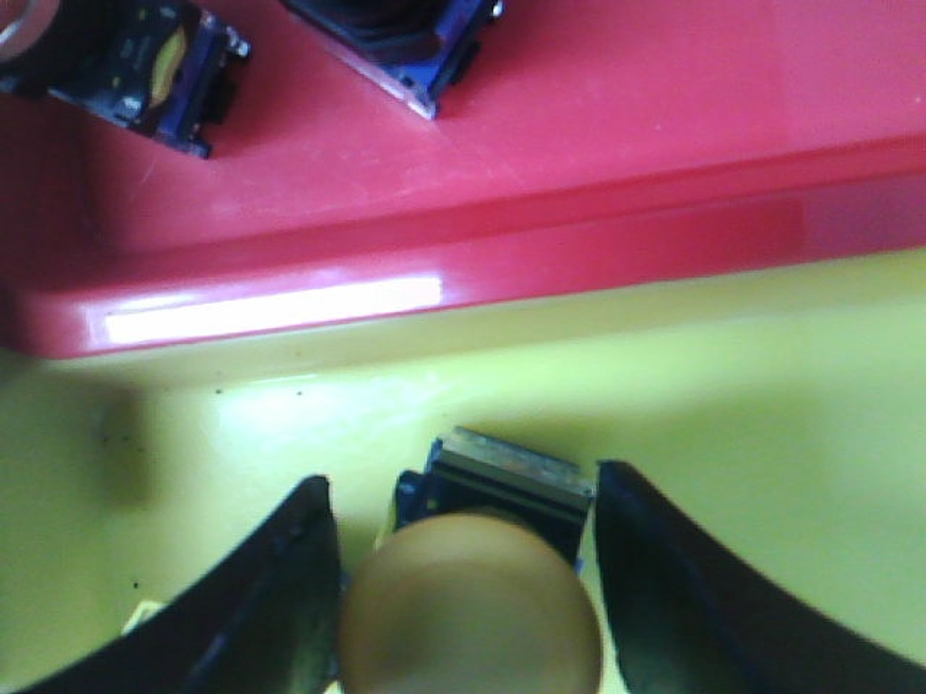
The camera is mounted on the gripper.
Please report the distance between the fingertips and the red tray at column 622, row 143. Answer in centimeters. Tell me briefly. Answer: My estimate: 9.6 centimetres.
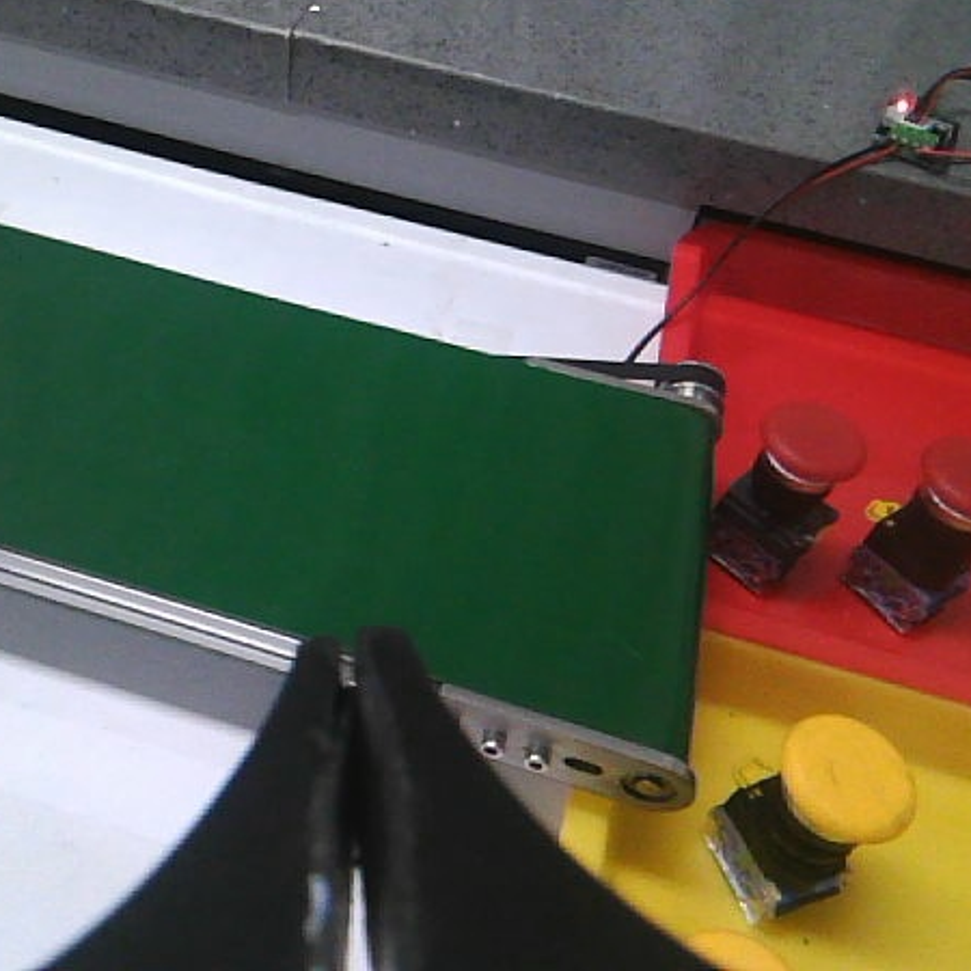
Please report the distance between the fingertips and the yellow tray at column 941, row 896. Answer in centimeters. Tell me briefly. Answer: My estimate: 33.5 centimetres.
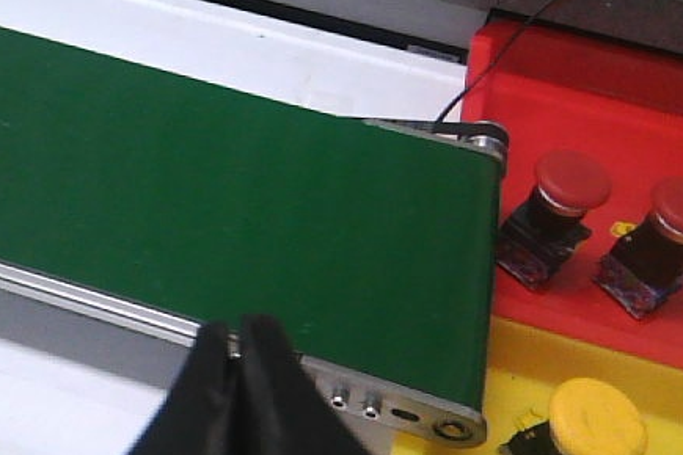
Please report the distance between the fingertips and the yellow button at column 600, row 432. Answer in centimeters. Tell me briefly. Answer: My estimate: 24.2 centimetres.
